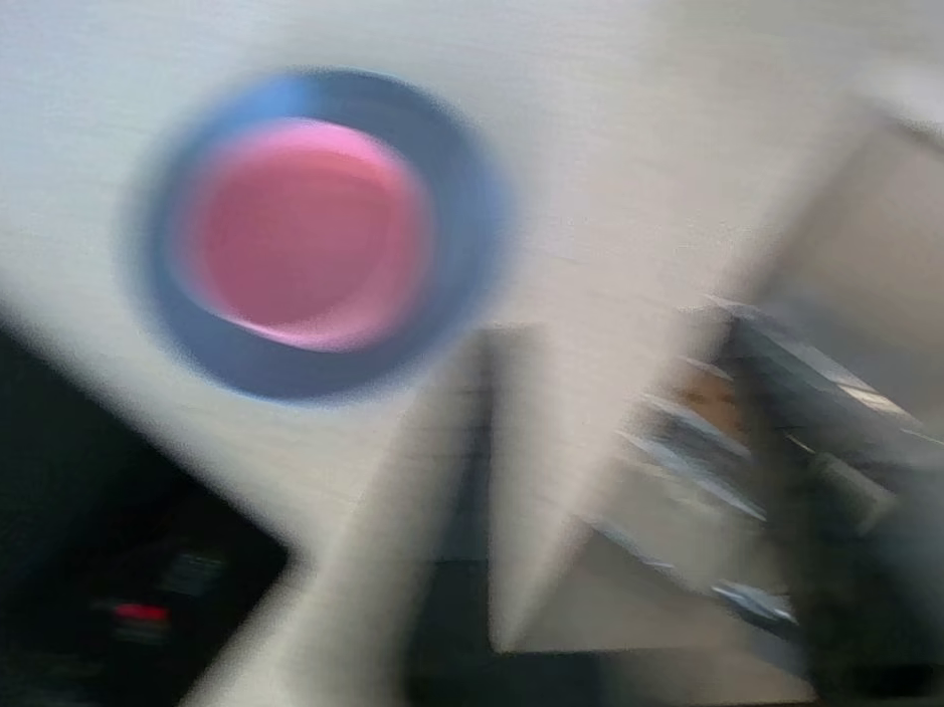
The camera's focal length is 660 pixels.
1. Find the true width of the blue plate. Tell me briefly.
roughly 8.5 in
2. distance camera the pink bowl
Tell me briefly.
About 14.8 in.
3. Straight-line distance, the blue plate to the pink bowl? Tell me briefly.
3.1 in
